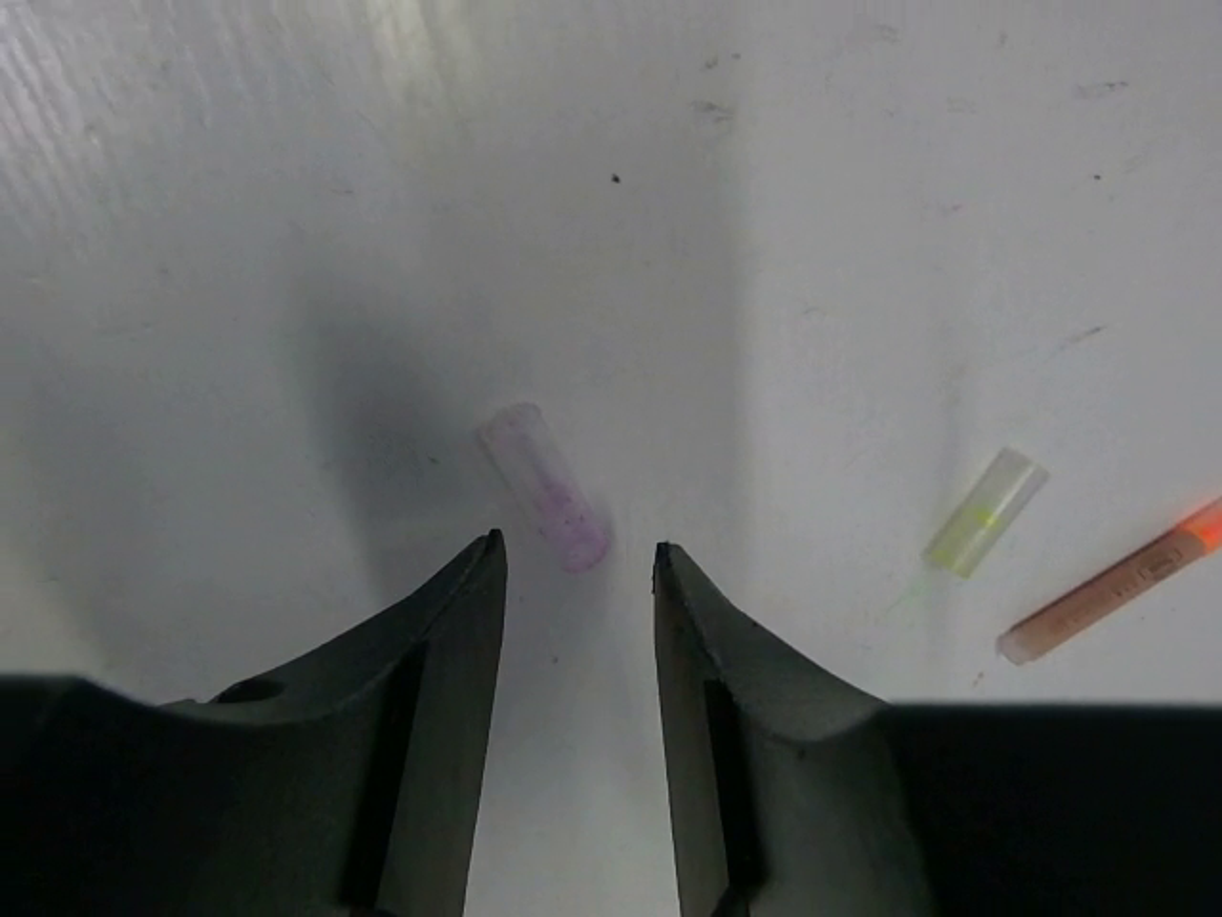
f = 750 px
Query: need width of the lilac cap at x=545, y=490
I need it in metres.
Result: 0.013 m
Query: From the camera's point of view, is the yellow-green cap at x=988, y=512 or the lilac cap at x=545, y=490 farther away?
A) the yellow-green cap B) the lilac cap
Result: A)
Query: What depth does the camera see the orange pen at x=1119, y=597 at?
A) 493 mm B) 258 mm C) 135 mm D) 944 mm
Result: B)
